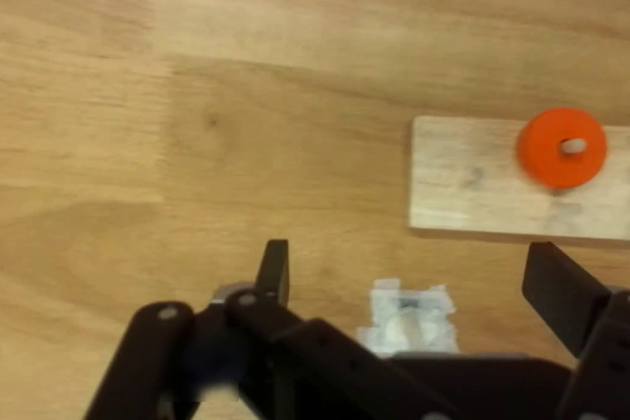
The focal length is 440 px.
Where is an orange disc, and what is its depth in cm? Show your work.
Location: (561, 164)
Edge pixels: (562, 109), (562, 188)
Size in pixels = 188 - 109 = 79 px
True size ≈ 3.6 cm
Depth = focal length * true size / size in pixels = 440 * 3.6 / 79 = 20.1 cm
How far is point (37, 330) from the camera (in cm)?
22.1
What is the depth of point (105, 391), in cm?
8.3
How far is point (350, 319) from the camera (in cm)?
22.0
